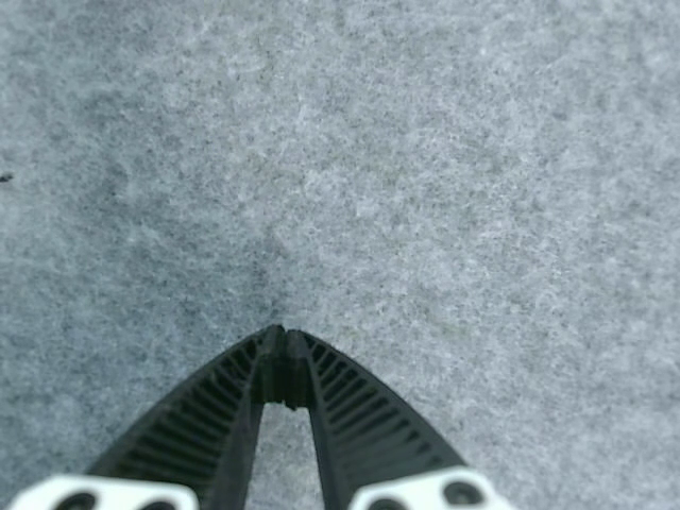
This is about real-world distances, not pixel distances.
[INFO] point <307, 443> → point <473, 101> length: 111 millimeters
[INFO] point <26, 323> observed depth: 131 millimeters
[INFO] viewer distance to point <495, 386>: 136 millimeters
